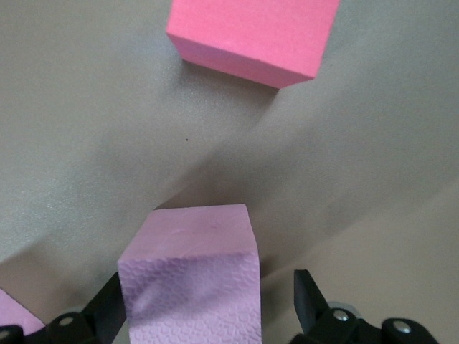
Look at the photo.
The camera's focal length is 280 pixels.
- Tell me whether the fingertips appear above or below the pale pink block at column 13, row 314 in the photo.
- above
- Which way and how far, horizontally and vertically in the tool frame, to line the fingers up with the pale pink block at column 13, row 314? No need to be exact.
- left 13 cm, down 3 cm
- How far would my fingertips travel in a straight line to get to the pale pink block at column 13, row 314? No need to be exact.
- 14 cm
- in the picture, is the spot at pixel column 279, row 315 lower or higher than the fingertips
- lower
